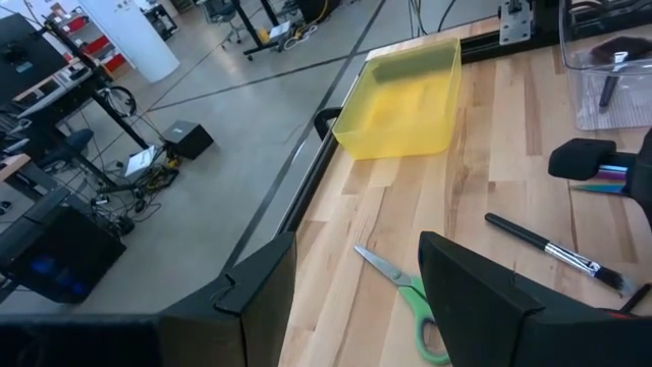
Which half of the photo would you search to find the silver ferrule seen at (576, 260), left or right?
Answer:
Right.
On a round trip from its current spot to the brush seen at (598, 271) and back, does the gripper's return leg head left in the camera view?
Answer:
Yes.
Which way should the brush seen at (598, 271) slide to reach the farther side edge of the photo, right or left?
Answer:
Left.
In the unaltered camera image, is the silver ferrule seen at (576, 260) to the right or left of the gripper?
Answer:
Right.
